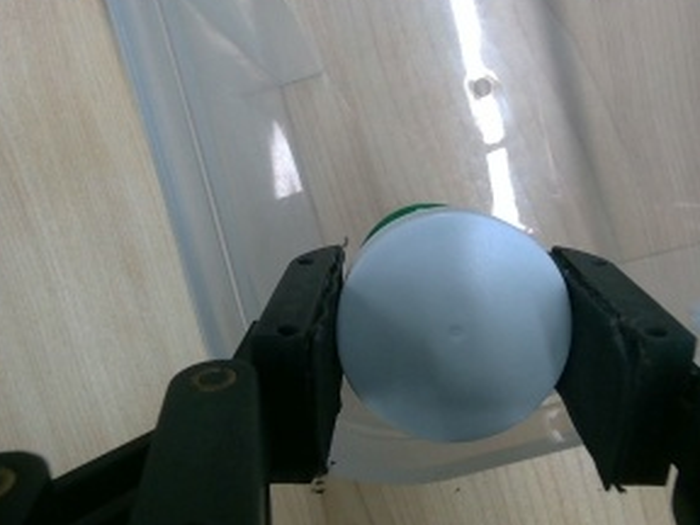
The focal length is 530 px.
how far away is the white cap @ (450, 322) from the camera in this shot It's 8.1 centimeters away.
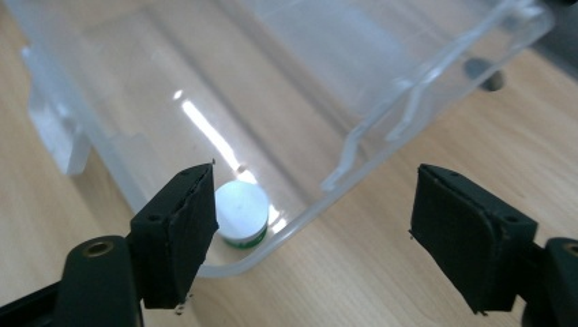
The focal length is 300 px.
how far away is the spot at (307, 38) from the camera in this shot It's 34.2 centimeters away.
